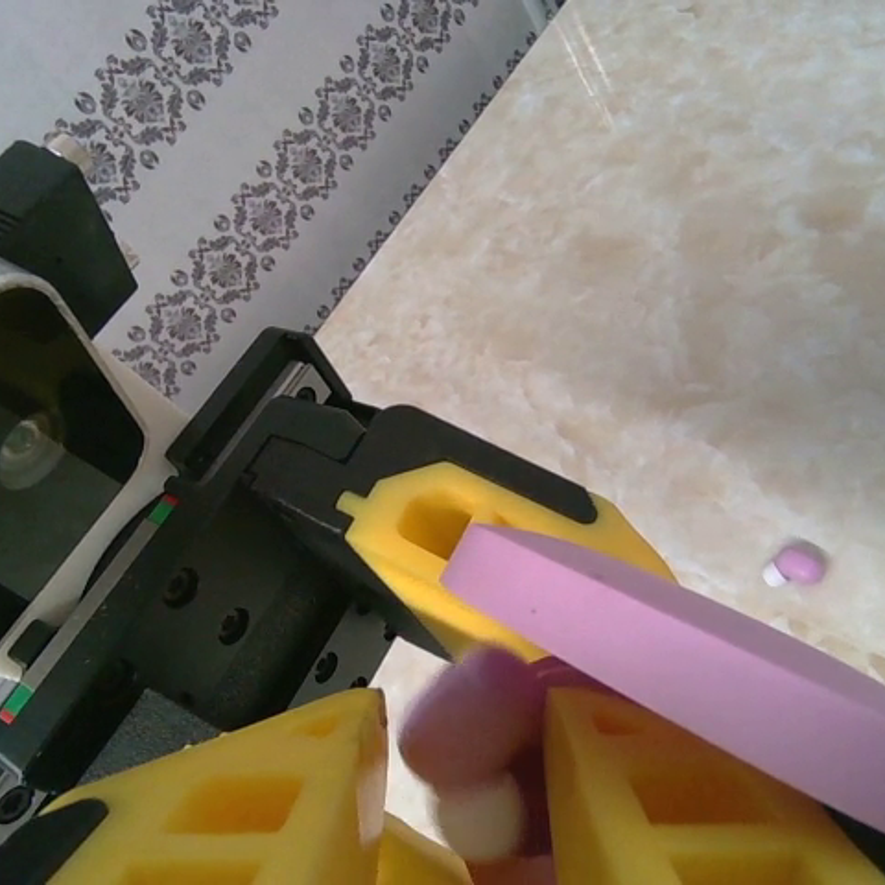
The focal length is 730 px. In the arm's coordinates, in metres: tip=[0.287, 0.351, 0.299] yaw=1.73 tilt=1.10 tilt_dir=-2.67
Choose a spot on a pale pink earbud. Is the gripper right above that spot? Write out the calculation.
Pale pink earbud: pixel (476, 725)
Spot straight below the gripper: (468, 724)
Gap right in the image ≈ 0.003 m
Gap up in the image ≈ 0.000 m
Image right, in the arm's axes = (cos(yaw), sin(yaw)) = (cos(1.73), sin(1.73)) = (-0.159, 0.987)
Image up, in the arm's axes = (-sin(yaw), cos(yaw)) = (-0.987, -0.159)
Move = gap right · image right + gap up · image up = 0.003 · (-0.159, 0.987) + 0.000 · (-0.987, -0.159) = (0.000, 0.003) m
Goal = tip + move = (0.287, 0.351) + (0.000, 0.003) = (0.287, 0.354) m
Length of the move = √(0.000² + 0.003²) = 0.003 m
Lined up (within 0.02 m)? 0.003 < 0.02, so yes
